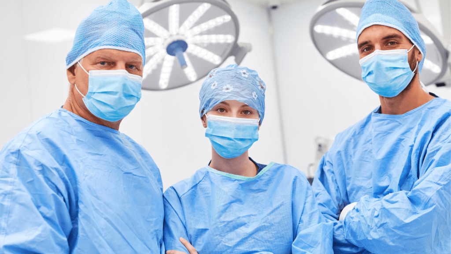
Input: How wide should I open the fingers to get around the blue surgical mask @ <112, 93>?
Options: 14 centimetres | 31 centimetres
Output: 14 centimetres
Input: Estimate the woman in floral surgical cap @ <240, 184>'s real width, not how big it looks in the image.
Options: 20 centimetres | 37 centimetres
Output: 37 centimetres
